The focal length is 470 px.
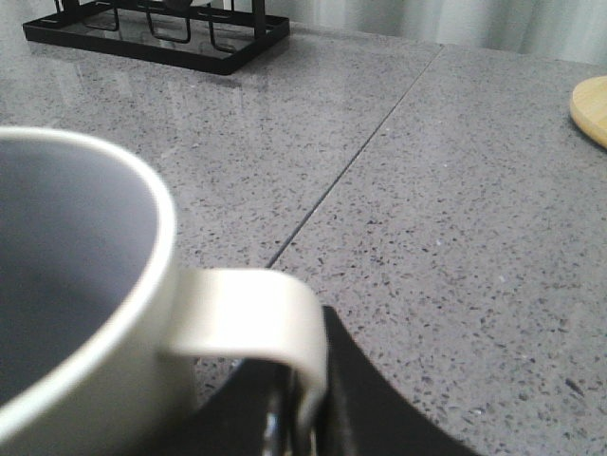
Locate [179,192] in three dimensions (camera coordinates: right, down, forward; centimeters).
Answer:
(-6.4, -1.3, 24.9)

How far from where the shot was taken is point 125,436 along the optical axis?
64 mm

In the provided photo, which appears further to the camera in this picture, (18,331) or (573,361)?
(573,361)

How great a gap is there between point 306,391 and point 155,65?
38.2 cm

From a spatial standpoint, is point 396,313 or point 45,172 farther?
point 396,313

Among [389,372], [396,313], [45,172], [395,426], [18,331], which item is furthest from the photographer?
[396,313]

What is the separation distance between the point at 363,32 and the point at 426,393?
41.0 centimetres

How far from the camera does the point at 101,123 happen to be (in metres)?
0.312

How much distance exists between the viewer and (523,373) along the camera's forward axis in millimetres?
162

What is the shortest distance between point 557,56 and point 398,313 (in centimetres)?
37.8

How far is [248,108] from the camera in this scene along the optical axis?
334mm

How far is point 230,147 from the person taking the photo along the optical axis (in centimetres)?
28.8

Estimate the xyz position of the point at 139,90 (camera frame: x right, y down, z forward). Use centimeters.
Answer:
(-12.2, -9.6, 35.7)

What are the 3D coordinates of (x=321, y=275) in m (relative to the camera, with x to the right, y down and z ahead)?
(0.009, 0.025, 0.199)

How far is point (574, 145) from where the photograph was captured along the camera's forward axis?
294mm

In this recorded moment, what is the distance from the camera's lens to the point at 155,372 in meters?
0.066

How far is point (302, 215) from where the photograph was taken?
234mm

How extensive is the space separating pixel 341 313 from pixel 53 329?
0.102 m

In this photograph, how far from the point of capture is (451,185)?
256mm

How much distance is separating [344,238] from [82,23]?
1.349 feet

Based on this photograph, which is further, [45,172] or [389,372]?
[389,372]

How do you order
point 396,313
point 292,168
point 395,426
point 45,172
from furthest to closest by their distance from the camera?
point 292,168, point 396,313, point 45,172, point 395,426

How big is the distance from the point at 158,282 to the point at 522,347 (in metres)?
0.152
